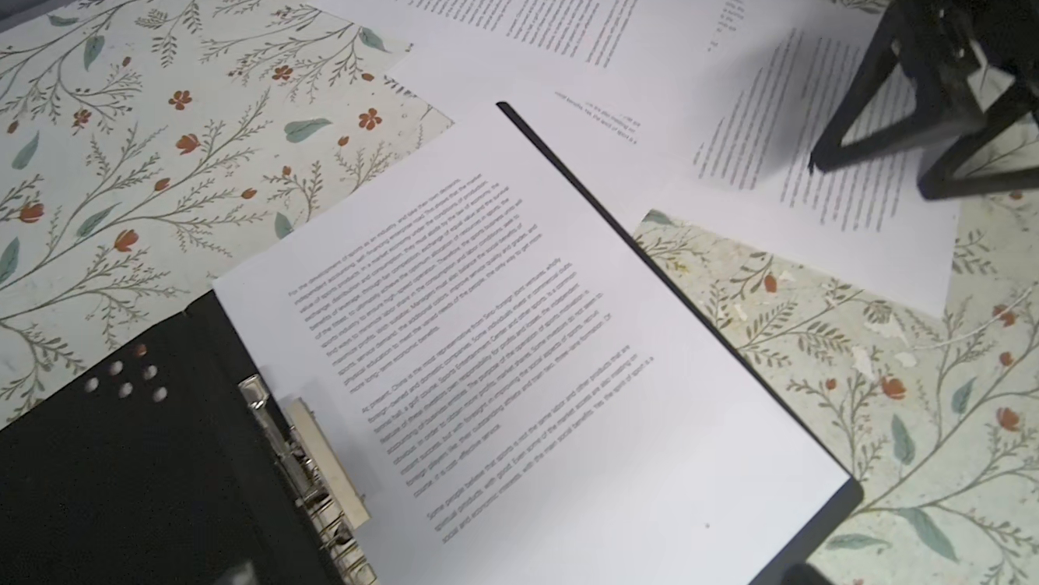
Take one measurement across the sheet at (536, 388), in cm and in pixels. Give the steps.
Physical size ≈ 20.8 cm
Edges: (367, 551), (655, 276)
Apparent size = √((655 − 367)² + (551 − 276)²) = 398 px
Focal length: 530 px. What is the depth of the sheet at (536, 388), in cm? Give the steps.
Distance from the camera = focal length × physical size / apparent size = 530 × 20.8 / 398 = 27.7 cm
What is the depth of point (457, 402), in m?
0.287
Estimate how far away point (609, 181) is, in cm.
34.0
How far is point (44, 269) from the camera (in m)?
0.331
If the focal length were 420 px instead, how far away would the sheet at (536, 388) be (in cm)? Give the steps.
Distance from the camera = focal length × physical size / apparent size = 420 × 20.8 / 398 = 21.9 cm
